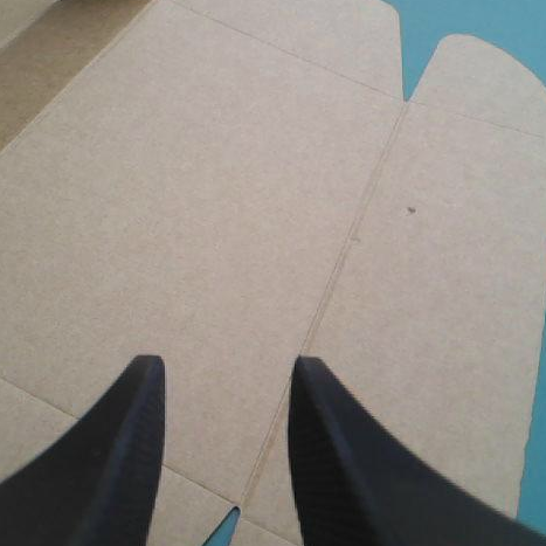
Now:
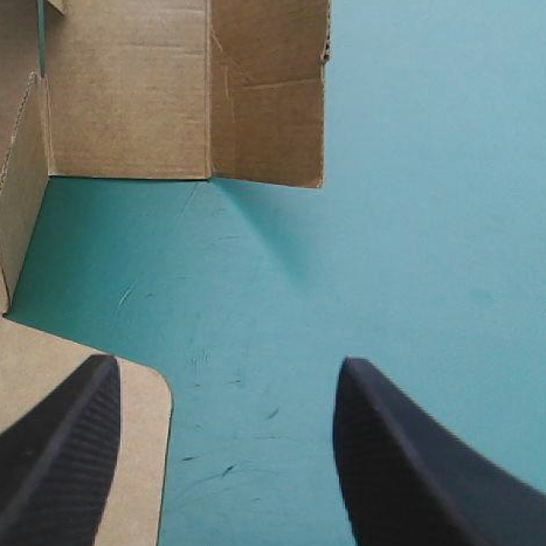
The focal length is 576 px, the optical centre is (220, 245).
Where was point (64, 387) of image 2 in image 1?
on the gripper
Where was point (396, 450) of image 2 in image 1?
on the gripper
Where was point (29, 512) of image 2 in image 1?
on the gripper
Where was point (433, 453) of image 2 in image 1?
on the gripper
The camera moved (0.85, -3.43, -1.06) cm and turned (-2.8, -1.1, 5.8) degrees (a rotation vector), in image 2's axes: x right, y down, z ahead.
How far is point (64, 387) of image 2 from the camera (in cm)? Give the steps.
Same point in image 1: it moves with the camera, so can't triangulate
Estimated depth ~ 10.1 cm
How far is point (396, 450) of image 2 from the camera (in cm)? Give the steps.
Same point in image 1: it moves with the camera, so can't triangulate
Estimated depth ~ 8.6 cm
